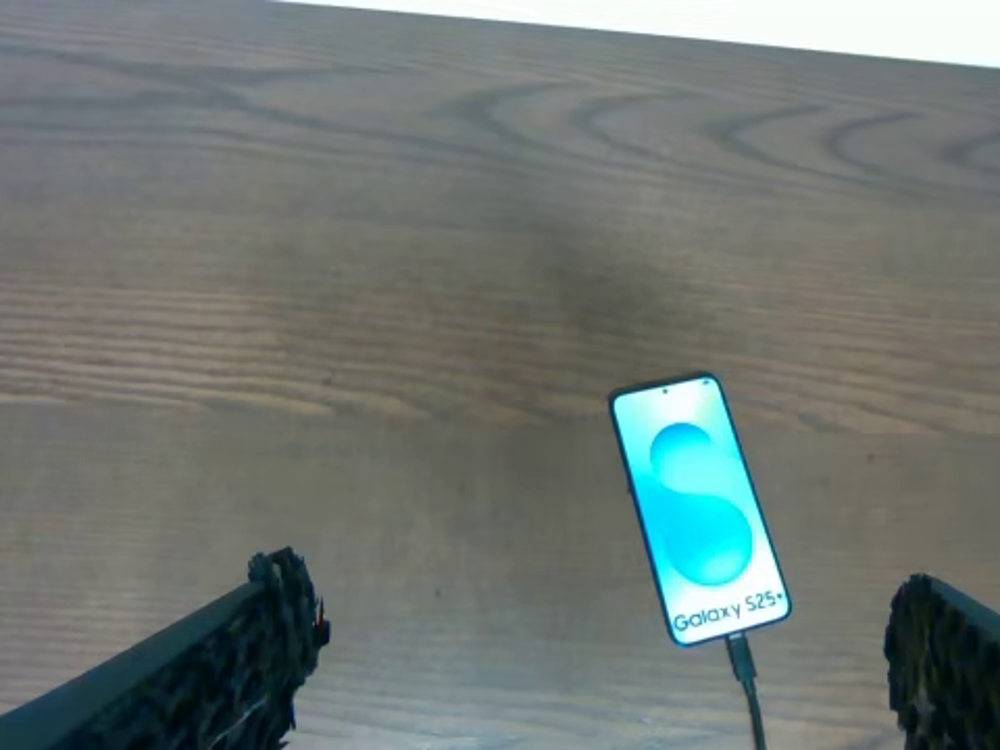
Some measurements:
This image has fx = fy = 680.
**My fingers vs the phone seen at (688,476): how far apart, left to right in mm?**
right: 54 mm

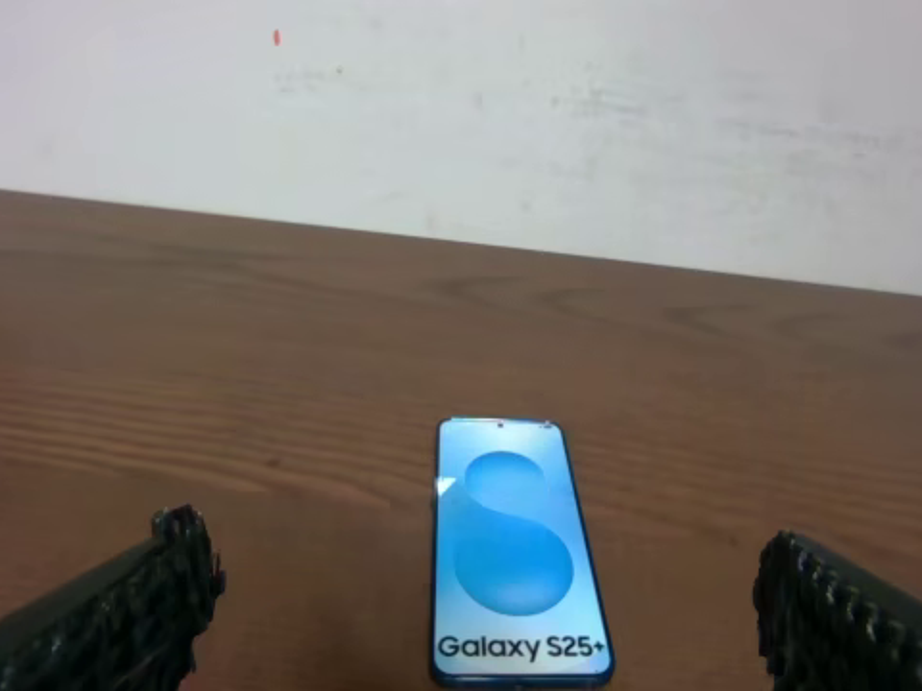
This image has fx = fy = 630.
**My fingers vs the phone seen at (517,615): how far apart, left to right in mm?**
right: 13 mm

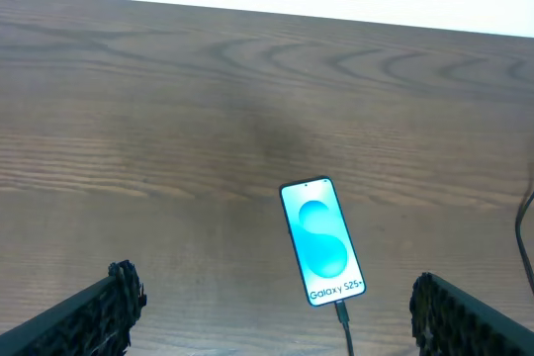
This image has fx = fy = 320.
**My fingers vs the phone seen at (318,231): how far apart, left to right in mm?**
right: 56 mm

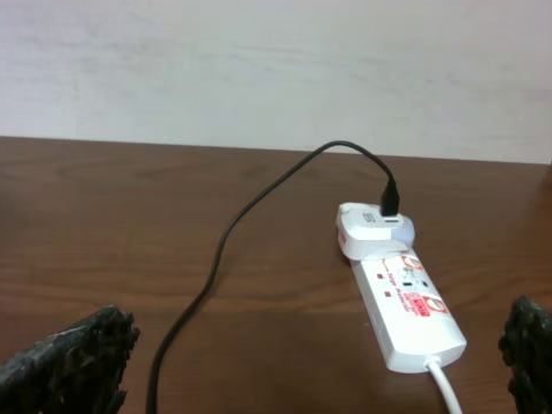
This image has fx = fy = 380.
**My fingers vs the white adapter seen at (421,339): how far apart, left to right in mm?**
right: 84 mm

